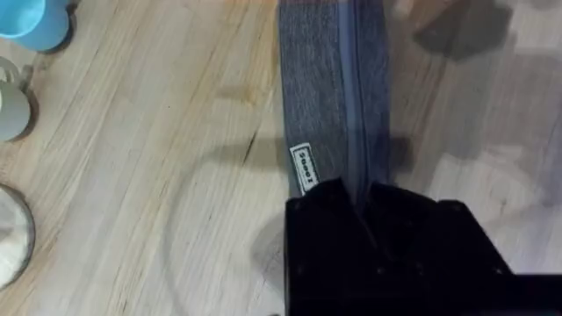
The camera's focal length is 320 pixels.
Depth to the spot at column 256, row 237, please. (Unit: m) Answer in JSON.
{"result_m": 0.27}
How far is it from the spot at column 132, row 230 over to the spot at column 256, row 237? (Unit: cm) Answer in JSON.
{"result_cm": 11}
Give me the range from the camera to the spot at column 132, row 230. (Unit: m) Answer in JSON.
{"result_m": 0.28}
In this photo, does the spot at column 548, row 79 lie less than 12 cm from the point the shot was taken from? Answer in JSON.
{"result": false}
